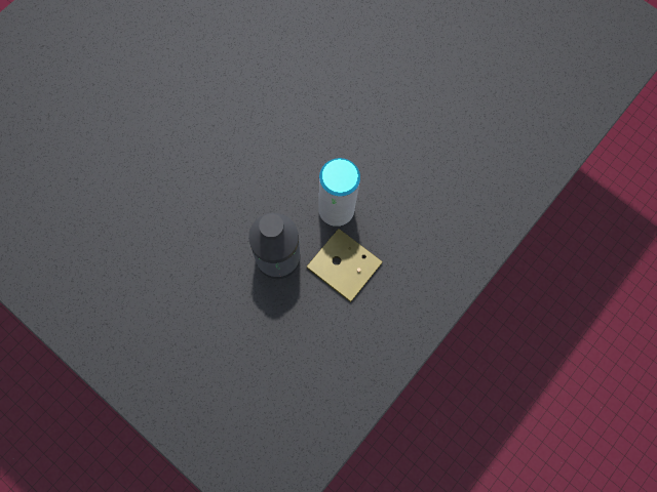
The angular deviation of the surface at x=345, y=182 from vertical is 90 deg.
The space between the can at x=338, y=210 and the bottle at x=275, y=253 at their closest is 54 millimetres.
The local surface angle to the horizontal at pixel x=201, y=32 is 0 deg.
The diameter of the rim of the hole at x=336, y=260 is 14 millimetres.
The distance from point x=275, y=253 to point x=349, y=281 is 146 millimetres.
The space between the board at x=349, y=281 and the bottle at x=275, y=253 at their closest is 12 millimetres.
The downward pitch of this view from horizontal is 74 deg.
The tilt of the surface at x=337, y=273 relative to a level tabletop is 0 deg.
